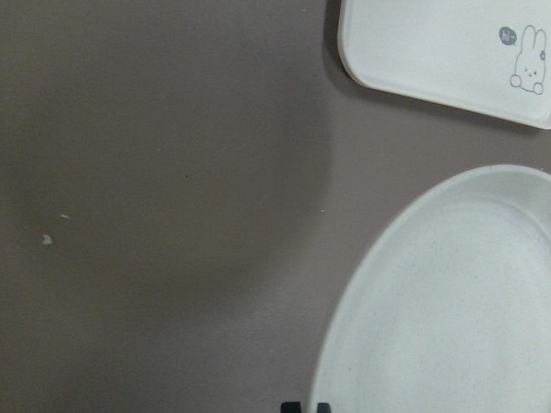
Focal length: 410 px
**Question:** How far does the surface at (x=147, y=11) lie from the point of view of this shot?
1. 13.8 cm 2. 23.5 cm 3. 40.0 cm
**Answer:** 2.

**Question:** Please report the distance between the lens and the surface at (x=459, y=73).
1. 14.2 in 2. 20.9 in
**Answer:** 1.

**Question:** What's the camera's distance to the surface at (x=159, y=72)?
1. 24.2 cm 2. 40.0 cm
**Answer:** 1.

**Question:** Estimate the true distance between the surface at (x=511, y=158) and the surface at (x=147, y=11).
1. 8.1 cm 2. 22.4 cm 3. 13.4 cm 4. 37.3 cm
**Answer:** 4.

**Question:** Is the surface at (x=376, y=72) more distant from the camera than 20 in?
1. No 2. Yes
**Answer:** 1.

